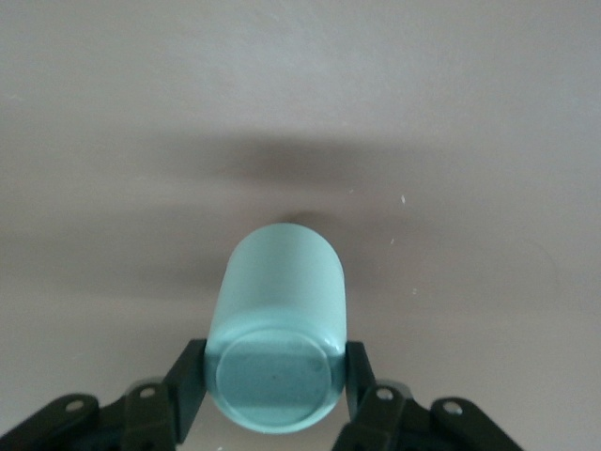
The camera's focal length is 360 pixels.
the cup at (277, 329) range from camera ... 5.3 inches
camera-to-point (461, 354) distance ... 12.7 inches
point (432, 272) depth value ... 11.7 inches
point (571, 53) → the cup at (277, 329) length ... 10.8 inches
